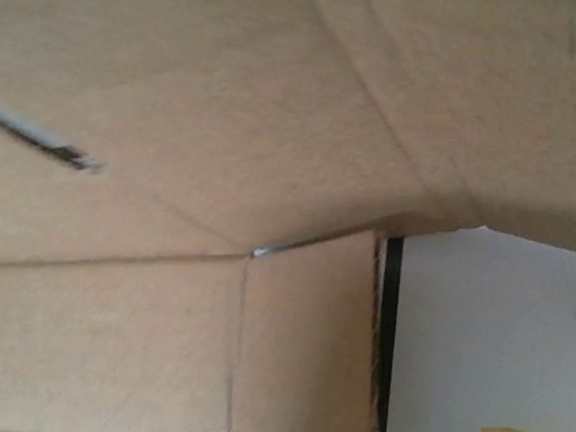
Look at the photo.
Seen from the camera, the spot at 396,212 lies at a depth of 110 millimeters.
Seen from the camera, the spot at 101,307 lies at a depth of 160 millimeters.
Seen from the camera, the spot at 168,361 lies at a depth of 144 millimeters.
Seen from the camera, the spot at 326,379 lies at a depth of 118 millimeters.
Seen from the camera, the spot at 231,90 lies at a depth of 75 millimeters.
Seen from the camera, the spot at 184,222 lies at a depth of 126 millimeters.
